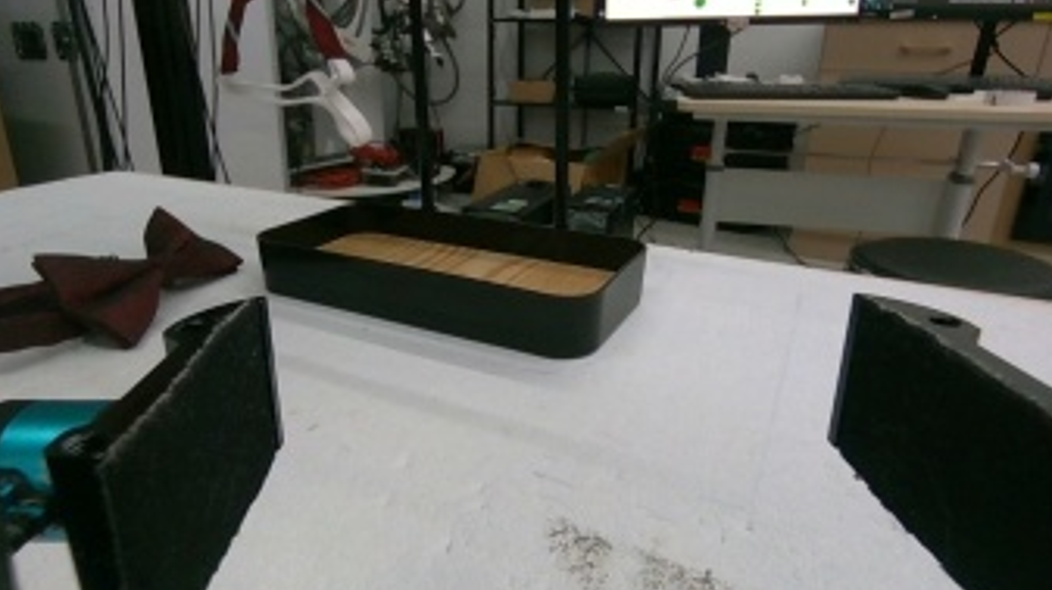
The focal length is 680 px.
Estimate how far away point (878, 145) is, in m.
2.285
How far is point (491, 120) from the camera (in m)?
3.120
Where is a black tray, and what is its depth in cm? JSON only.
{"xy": [554, 323], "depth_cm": 29.3}
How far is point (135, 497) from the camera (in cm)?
6.3
